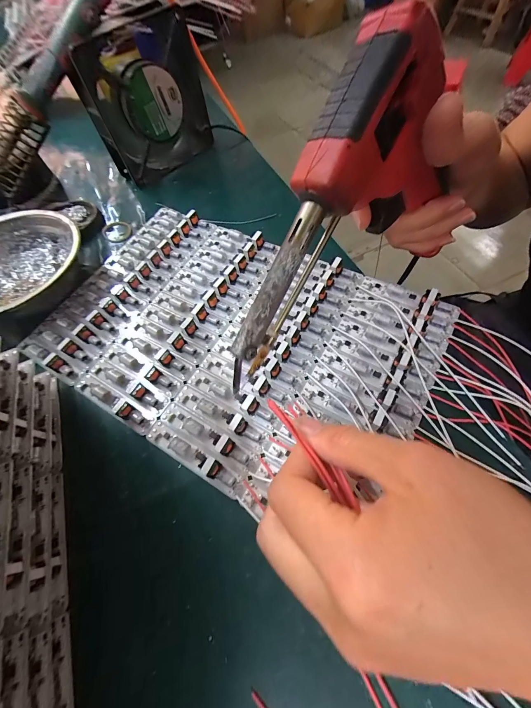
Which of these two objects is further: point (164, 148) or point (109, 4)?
point (164, 148)

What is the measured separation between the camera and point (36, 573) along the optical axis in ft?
0.483

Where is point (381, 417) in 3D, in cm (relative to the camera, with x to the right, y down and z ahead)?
(7.0, 3.8, 17.3)

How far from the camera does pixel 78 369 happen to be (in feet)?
0.750

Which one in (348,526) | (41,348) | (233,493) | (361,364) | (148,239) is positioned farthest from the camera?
(148,239)

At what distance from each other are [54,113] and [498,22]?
2.471 meters

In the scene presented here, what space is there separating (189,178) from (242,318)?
9.43 inches

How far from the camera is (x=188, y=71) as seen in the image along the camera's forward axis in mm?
402

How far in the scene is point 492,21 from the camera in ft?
5.305

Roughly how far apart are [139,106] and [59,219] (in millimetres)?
149

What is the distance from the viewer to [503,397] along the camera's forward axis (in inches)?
7.14

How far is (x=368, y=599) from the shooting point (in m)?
0.076

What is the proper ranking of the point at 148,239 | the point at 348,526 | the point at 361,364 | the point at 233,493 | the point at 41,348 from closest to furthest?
the point at 348,526 < the point at 233,493 < the point at 361,364 < the point at 41,348 < the point at 148,239

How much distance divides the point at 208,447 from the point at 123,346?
11.2cm

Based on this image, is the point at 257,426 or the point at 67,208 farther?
the point at 67,208

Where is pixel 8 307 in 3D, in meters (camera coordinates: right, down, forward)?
(-0.194, -0.035, 0.217)

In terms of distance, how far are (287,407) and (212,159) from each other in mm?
344

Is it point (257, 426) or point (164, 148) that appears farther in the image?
point (164, 148)

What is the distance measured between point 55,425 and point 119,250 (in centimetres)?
17.8

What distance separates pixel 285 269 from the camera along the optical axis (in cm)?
14.3

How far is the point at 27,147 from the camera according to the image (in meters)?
0.292

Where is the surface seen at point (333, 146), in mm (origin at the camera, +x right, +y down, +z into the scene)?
(30, -90, 125)

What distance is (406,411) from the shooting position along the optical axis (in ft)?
0.598
